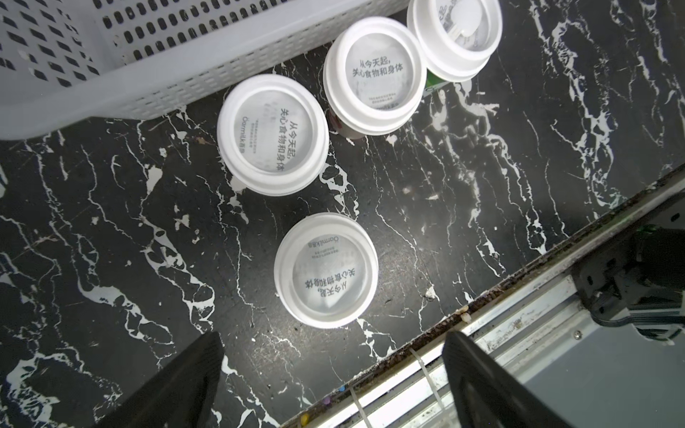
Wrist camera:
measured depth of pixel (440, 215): 251 mm
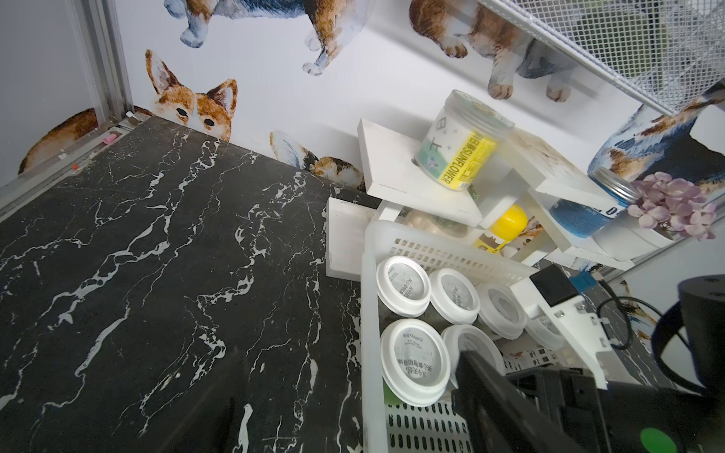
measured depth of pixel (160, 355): 236 mm
